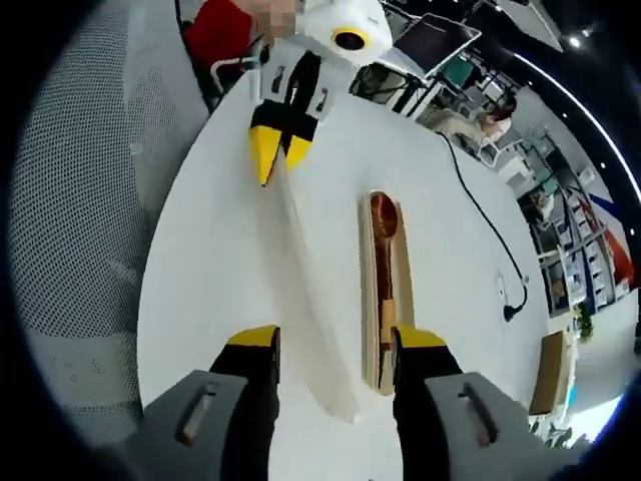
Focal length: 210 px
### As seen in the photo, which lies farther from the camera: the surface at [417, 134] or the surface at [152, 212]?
surface at [417, 134]

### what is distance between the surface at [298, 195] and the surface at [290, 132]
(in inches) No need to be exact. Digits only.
4

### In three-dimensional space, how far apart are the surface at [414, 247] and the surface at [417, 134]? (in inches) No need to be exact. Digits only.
14

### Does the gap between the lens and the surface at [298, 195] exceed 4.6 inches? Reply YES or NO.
YES

